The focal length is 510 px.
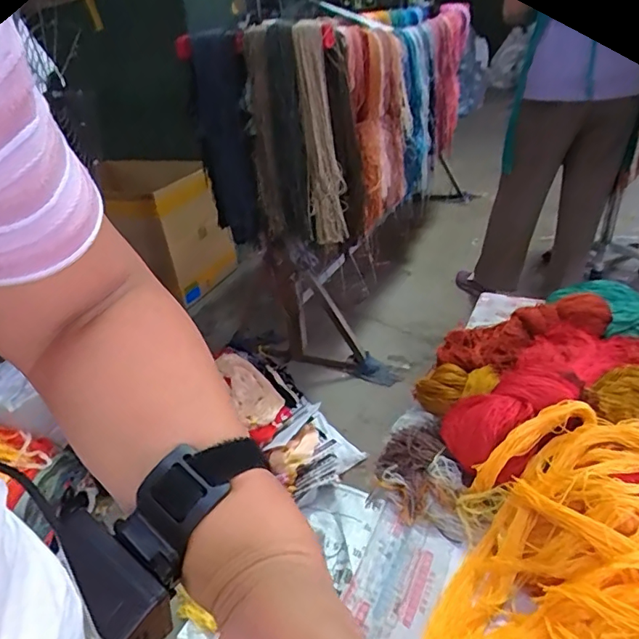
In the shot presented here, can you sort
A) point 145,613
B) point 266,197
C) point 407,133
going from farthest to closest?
point 407,133 → point 266,197 → point 145,613

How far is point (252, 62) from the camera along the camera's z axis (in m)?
1.285

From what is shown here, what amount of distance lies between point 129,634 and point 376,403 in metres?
1.400

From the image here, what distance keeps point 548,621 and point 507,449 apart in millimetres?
150

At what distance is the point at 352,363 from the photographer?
1647 millimetres

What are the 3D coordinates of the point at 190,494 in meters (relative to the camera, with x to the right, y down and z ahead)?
(-0.061, 0.083, 0.241)

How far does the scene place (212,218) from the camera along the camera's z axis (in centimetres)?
213.0

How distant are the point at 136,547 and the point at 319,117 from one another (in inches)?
45.85

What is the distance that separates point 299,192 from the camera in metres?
1.344

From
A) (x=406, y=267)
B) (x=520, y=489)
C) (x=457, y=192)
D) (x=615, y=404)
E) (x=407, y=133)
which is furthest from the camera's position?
(x=457, y=192)

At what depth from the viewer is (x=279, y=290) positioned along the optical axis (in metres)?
1.642

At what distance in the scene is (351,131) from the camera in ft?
4.291

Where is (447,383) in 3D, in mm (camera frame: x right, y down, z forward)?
(158, 79, 628)

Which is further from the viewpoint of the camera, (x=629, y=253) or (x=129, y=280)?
(x=629, y=253)

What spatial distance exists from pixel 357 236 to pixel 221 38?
605 millimetres

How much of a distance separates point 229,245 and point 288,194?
82.3 cm

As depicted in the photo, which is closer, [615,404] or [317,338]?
[615,404]

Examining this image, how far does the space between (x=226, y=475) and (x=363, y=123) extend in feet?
4.705

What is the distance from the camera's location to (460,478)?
543 mm

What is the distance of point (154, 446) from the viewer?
0.262 meters

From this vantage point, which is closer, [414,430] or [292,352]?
[414,430]

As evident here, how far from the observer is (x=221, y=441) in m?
0.267

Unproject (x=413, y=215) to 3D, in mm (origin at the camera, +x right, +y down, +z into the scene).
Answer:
(368, -408, 1993)
